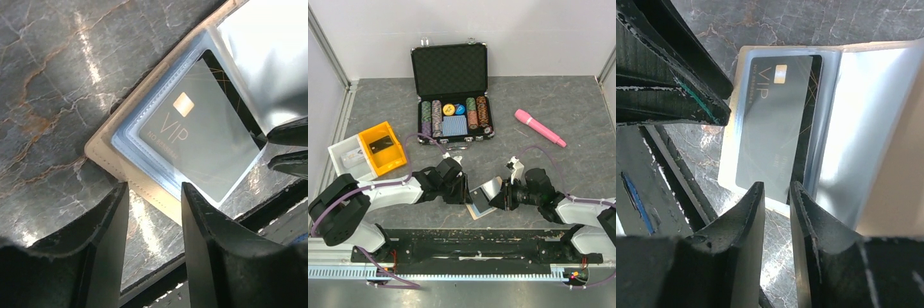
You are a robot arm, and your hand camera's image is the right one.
**Question:** Along the viewing direction, how far away is the spot at column 670, row 17?
1) 22.6 in
2) 3.5 in
3) 6.6 in
4) 12.2 in
**Answer:** 3

**Question:** Judging by depth only, is the spot at column 923, row 105 nearer to the viewer than the spot at column 626, row 78?
1) No
2) Yes
**Answer:** 2

**Question:** Where along the depth axis is the spot at column 922, row 197, counting from the camera?
1) 19.2 in
2) 4.8 in
3) 7.7 in
4) 12.1 in
**Answer:** 2

**Question:** Where along the depth axis is the spot at column 762, row 187, counting from the camera?
1) 5.3 in
2) 11.4 in
3) 2.5 in
**Answer:** 1

**Question:** Tell me how far into the scene the spot at column 732, row 105 sits, measured from the camera.
1) 17.3 in
2) 37.1 in
3) 3.8 in
4) 8.1 in
**Answer:** 4

**Question:** 3 in: is the spot at column 630, row 68 farther than that from the camera?
1) No
2) Yes
**Answer:** 2

**Question:** For the log: distance between the spot at column 923, row 105 and the spot at column 732, row 105?
1) 5.0 in
2) 8.8 in
**Answer:** 1

